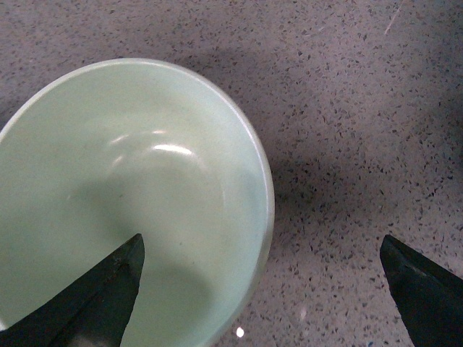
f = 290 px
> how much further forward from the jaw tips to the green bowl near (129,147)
7.3 centimetres
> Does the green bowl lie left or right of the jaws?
Left
